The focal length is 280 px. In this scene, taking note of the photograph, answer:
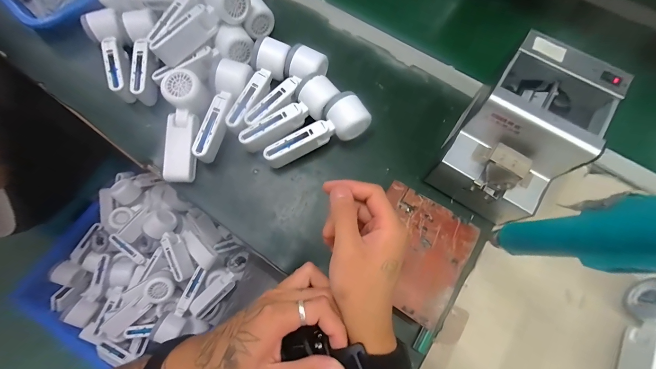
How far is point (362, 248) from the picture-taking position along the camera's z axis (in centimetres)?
23.5

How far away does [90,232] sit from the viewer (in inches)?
27.86

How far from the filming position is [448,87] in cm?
47.3

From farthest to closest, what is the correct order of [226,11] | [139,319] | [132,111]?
[139,319] → [132,111] → [226,11]

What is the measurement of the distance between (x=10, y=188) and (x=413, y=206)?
0.710 metres

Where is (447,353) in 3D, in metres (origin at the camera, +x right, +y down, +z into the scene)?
(0.150, 0.213, 0.354)

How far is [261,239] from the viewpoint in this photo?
399 mm

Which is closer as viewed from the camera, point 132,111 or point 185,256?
point 132,111

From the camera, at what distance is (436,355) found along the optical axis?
1.158ft

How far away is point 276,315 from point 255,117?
0.959 feet

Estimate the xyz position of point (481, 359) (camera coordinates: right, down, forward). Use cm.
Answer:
(19.1, 21.8, 35.0)

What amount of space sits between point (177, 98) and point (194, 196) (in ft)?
0.479

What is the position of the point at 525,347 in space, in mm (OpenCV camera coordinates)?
(249, 206, 354)

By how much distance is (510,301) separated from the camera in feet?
1.217

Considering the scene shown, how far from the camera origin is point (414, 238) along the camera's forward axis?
14.24 inches

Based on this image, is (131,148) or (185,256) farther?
(185,256)

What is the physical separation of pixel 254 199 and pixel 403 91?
11.90 inches

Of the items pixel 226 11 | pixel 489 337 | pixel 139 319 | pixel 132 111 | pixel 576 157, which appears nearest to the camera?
pixel 576 157

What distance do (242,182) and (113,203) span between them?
19.59 inches

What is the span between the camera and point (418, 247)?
14.13 inches

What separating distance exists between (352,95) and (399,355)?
0.330 m

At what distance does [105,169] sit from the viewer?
703 millimetres

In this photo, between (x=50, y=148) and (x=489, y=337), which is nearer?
(x=489, y=337)
